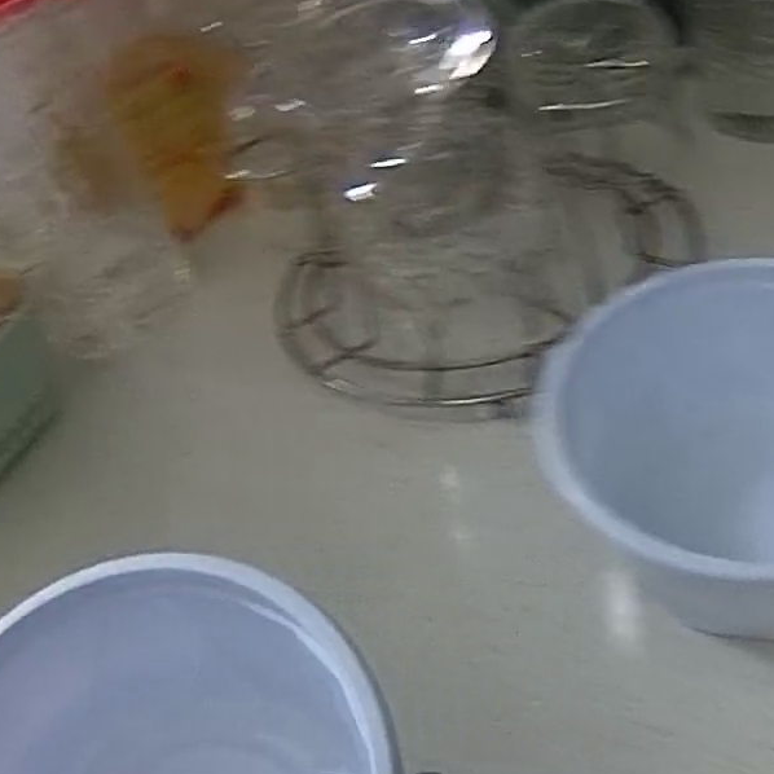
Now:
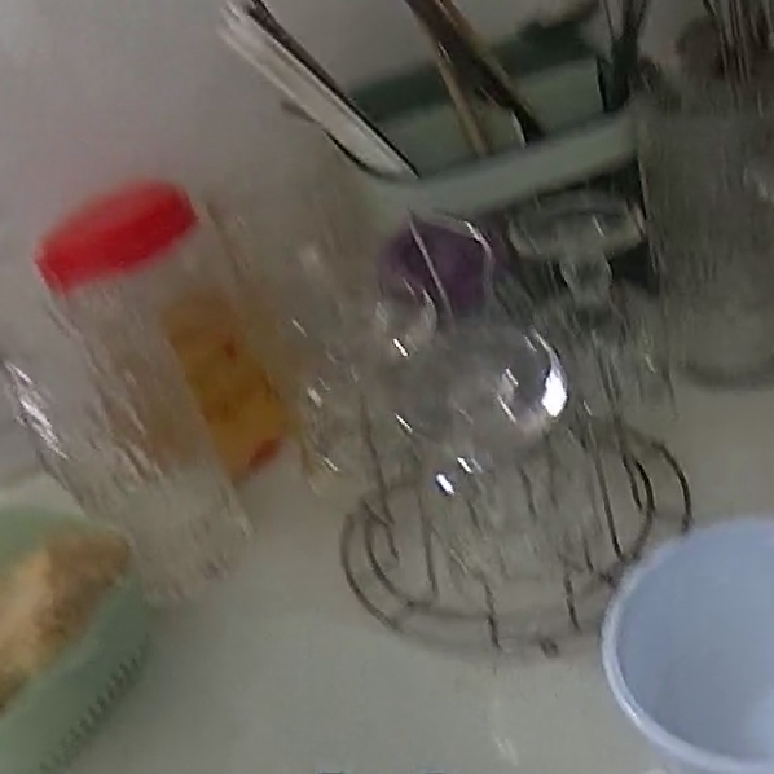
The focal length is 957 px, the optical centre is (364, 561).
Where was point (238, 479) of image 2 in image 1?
[188, 229]
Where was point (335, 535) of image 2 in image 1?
[276, 280]
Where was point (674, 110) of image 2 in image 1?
out of view
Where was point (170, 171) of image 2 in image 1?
out of view
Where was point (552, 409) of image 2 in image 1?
[465, 72]
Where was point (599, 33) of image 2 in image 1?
out of view
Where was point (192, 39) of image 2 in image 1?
out of view
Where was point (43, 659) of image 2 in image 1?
out of view
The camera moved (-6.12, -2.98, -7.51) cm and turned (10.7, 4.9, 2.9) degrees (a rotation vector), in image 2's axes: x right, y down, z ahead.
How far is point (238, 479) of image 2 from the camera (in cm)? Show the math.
Same point in image 1: (188, 229)
Lens distortion: too large to triangulate
Depth by eye ≈ 55.4 cm
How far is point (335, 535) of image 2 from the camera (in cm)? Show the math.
Same point in image 1: (276, 280)
Lens distortion: too large to triangulate
Depth by eye ≈ 49.8 cm
